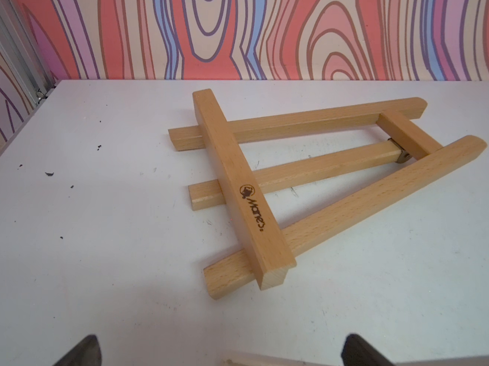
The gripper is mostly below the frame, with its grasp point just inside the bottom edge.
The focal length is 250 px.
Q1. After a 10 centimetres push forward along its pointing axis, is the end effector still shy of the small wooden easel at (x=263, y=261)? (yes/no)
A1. no

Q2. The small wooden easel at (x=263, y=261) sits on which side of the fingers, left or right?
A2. right

